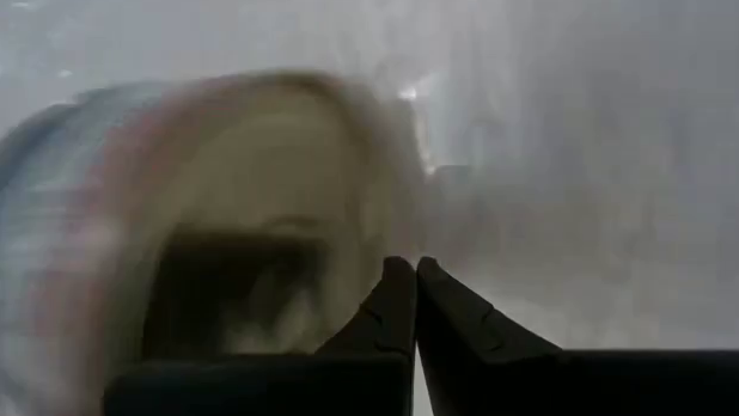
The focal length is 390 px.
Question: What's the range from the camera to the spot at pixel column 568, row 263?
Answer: ~107 mm

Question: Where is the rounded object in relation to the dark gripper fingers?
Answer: It is just behind the gripper fingers, towards the left side of the view.

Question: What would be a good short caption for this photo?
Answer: Blurry rounded container near a dark gripper

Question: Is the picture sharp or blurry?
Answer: Very blurry, with dim lighting

